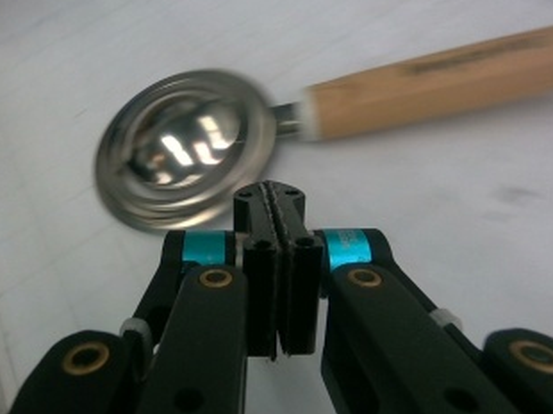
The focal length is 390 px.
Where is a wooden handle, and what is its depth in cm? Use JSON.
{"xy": [484, 74], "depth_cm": 11.8}
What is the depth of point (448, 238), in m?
0.116
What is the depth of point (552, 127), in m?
0.128
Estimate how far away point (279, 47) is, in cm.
17.0
